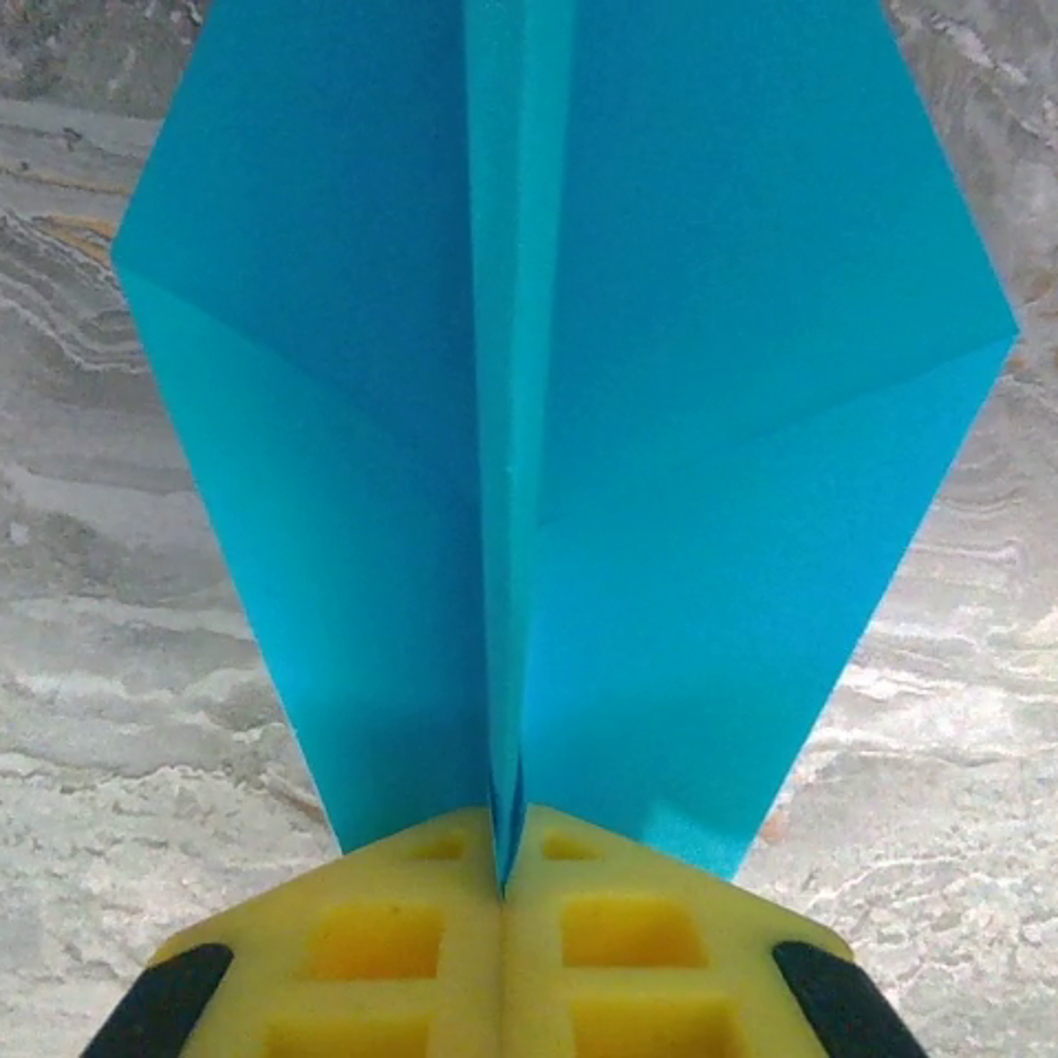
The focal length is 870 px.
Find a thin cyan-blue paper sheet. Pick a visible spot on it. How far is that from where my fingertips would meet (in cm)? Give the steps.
Where the fingertips would meet: pixel (496, 855), depth: about 9.3 cm
Thin cyan-blue paper sheet: pixel (578, 329), depth: about 6.7 cm
Ahead = object depth - fingertip depth = 6.7 - 9.3 = -2.6 cm
Right of the fingertips: about 0.6 cm
Down from the fingertips: about -5.1 cm
Distance = sqrt(ahead^2 + right^2 + down^2) = sqrt((-2.6)^2 + 0.6^2 + (-5.1)^2) = 5.8 cm
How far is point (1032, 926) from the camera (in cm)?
14.4
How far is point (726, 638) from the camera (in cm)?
7.7
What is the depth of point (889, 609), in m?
0.134
